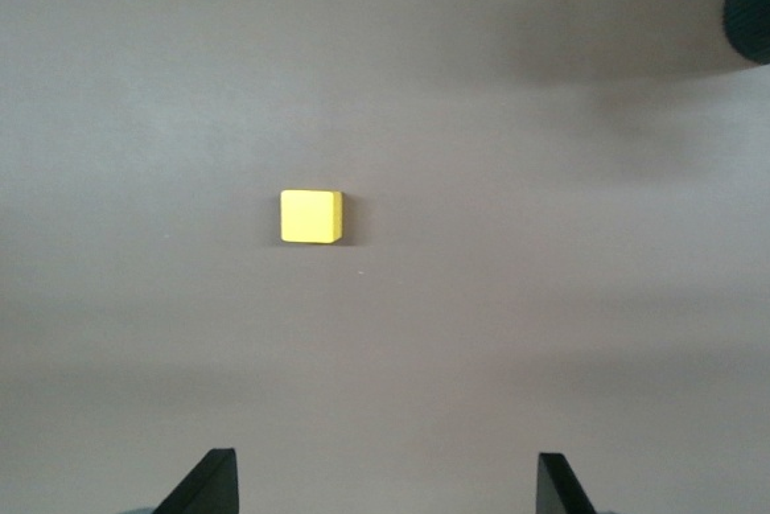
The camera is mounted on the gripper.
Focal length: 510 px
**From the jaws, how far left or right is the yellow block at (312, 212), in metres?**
0.095 metres left

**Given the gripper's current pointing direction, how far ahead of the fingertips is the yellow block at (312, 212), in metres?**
0.338 metres

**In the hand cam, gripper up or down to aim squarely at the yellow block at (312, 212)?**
up

